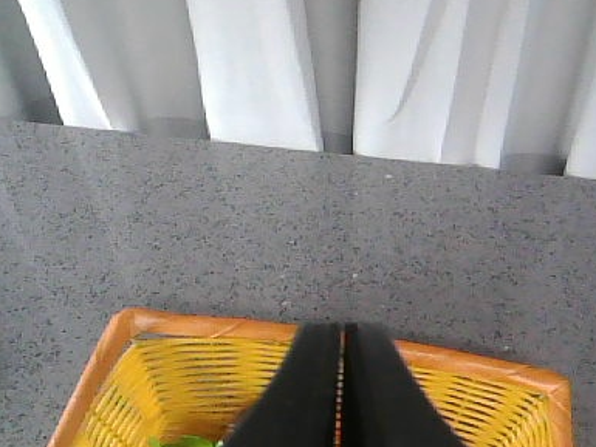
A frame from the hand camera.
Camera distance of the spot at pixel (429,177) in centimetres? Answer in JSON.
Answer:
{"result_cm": 64.0}
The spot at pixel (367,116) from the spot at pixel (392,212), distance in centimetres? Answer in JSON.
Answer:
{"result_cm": 8.1}
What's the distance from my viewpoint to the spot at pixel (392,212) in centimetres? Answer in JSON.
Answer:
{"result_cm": 61.9}
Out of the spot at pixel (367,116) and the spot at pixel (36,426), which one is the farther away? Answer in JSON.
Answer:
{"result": "spot at pixel (367,116)"}
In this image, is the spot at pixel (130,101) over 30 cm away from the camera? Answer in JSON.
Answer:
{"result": true}
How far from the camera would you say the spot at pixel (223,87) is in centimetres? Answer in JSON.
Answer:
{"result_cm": 62.7}
